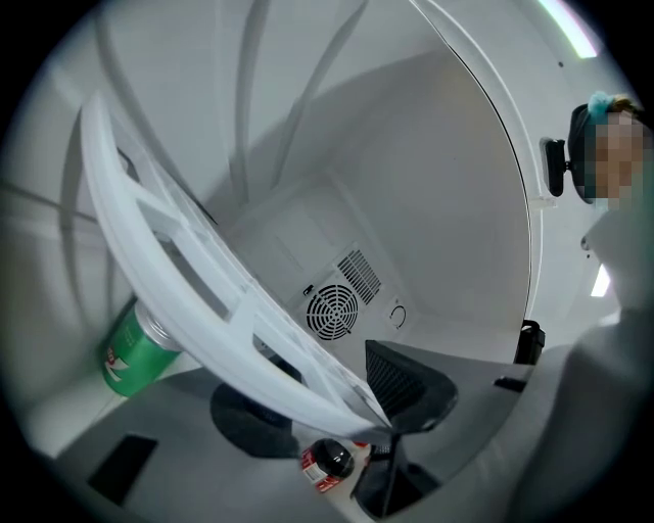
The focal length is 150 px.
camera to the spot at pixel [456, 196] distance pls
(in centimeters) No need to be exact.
About 12 cm.
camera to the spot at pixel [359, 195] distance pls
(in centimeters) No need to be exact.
About 21 cm.
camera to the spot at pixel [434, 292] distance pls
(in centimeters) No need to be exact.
About 23 cm.
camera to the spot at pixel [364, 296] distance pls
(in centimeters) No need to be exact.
About 24 cm.
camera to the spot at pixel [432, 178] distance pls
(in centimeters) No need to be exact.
About 13 cm.
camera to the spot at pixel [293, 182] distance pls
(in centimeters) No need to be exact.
About 18 cm.
